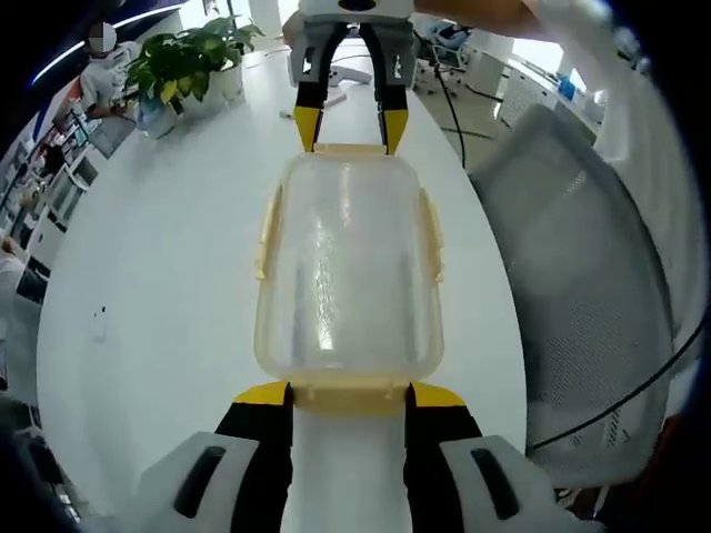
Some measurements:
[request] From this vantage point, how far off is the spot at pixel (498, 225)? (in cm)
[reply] 29.2
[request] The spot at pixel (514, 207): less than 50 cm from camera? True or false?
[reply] true
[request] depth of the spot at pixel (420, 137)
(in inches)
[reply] 13.8
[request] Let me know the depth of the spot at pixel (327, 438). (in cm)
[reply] 17.1
